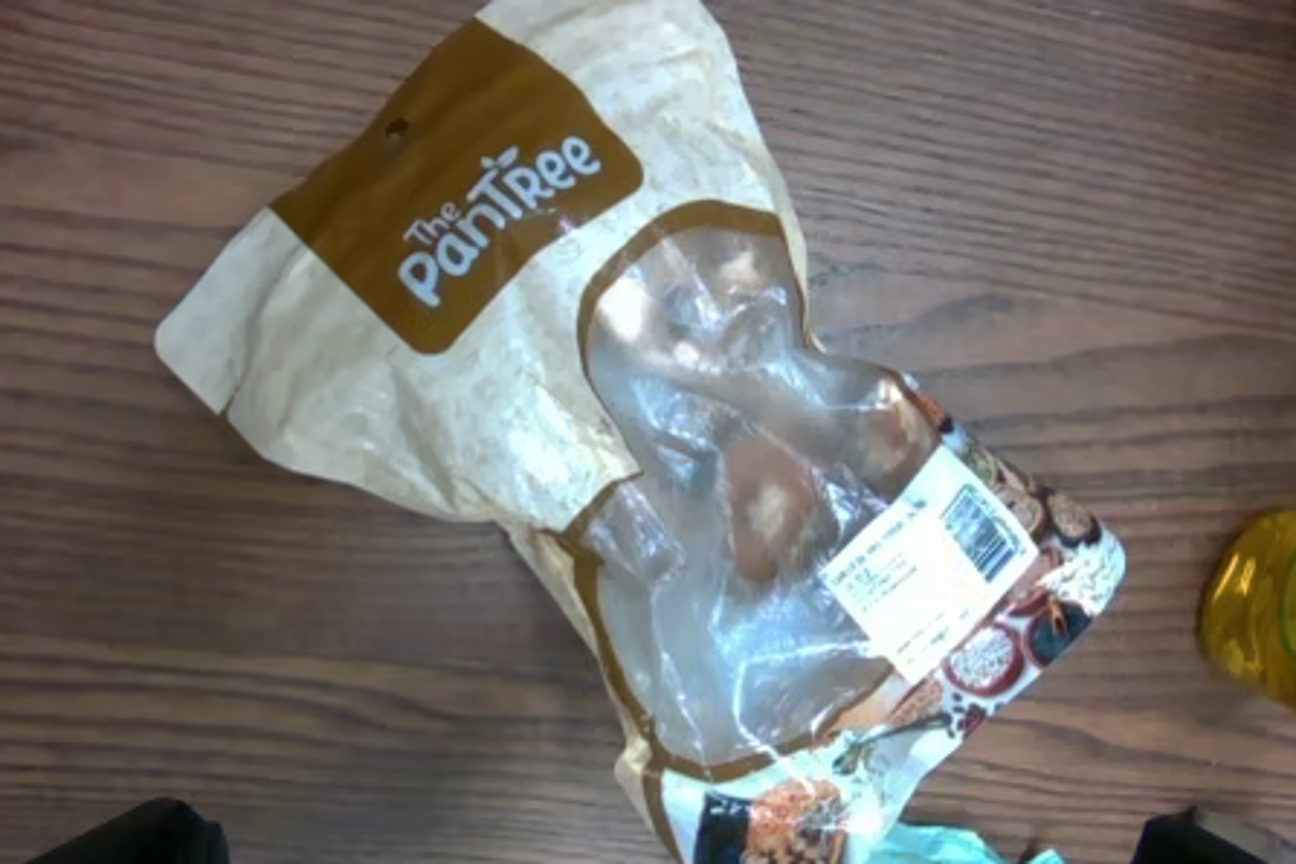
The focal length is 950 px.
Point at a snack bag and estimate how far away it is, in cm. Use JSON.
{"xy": [494, 334], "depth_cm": 20.0}
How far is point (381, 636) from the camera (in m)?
0.249
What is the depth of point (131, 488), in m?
0.236
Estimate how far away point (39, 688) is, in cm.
23.5
